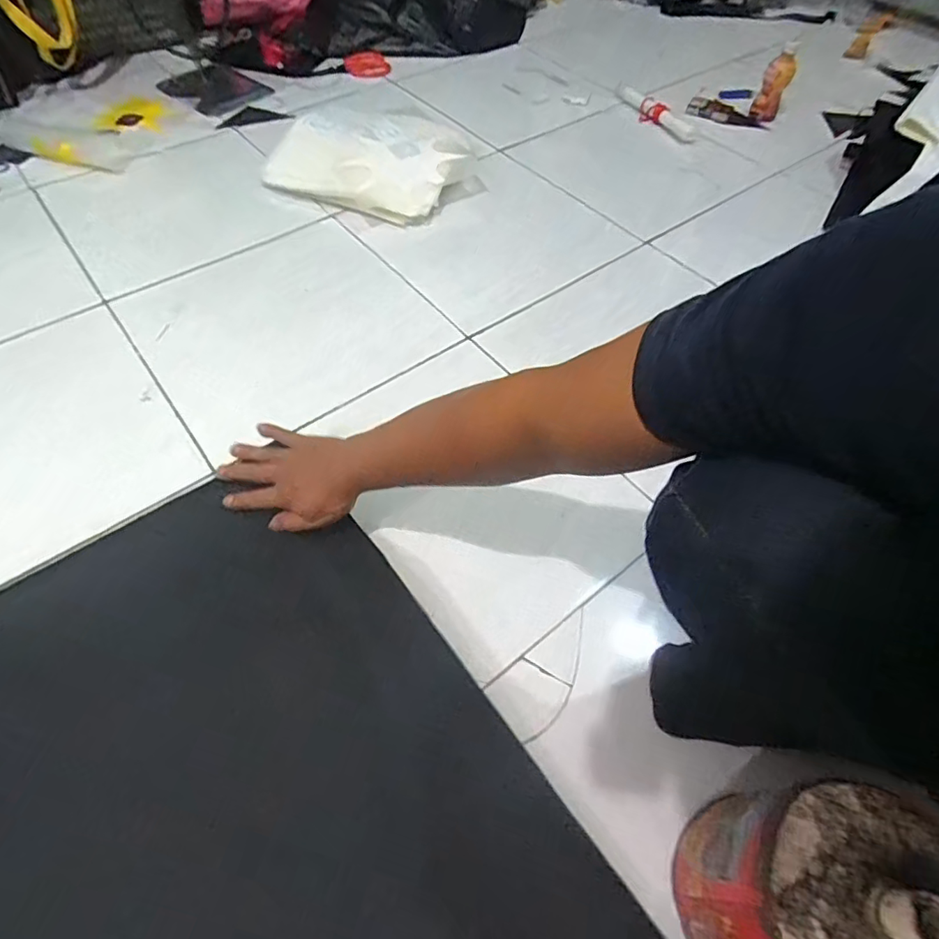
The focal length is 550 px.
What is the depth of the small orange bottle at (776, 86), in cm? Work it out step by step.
Endpoints: (790, 49), (757, 122)
Real size ≈ 17.8 cm
Apparent size = sqrt((790 - 757)^2 + (122 - 49)^2) = 80 px
Distance from the camera = focal length * real size / apparent size = 550 * 17.8 / 80 = 122.4 cm
